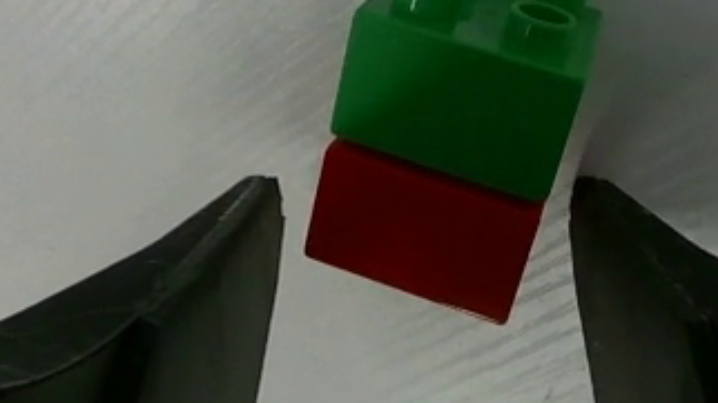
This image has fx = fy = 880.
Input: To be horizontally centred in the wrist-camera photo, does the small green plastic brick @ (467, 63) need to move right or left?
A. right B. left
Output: B. left
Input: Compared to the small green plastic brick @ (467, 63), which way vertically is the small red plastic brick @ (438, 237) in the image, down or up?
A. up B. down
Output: B. down
